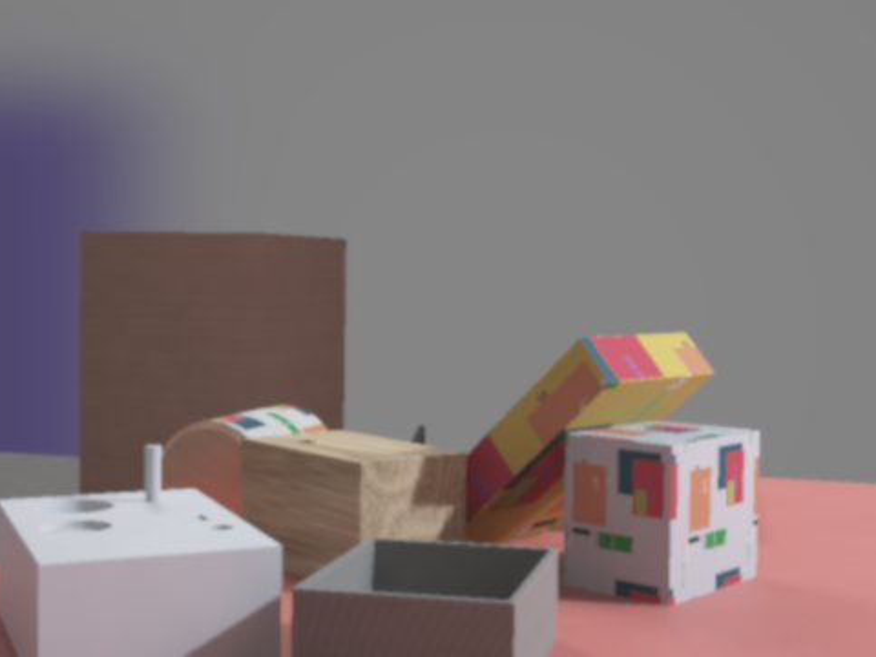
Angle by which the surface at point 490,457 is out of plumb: 0°
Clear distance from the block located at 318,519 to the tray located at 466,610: 5.8 cm
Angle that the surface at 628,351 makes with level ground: 48°
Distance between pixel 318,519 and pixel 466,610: 21.8 cm
